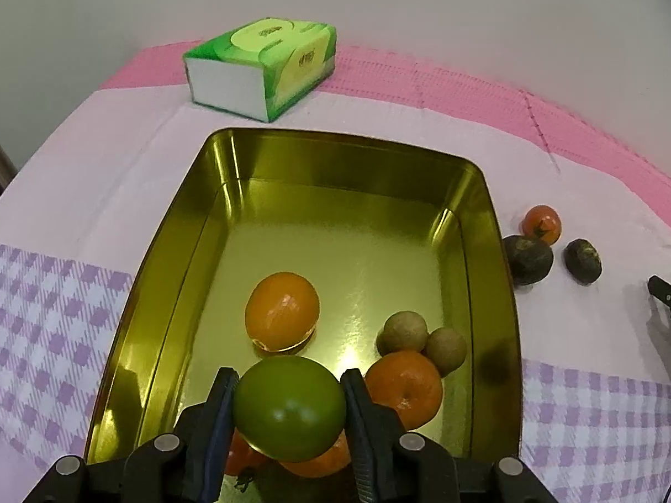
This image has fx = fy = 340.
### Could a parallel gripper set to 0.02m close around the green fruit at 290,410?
Nope.

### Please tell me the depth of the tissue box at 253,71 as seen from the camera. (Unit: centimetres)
About 23.5cm.

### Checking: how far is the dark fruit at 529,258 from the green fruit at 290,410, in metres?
About 0.182m.

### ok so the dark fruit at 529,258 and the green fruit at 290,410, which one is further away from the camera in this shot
The dark fruit.

